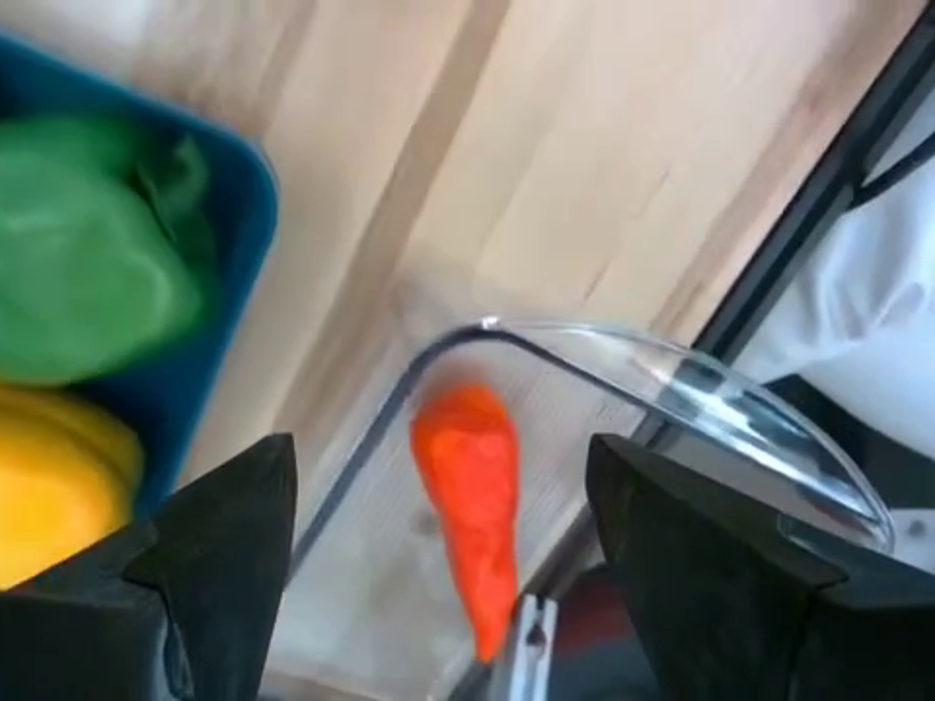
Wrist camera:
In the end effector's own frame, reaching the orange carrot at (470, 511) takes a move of 2.4 centimeters to the right, 8.9 centimeters down and 12.0 centimeters forward.
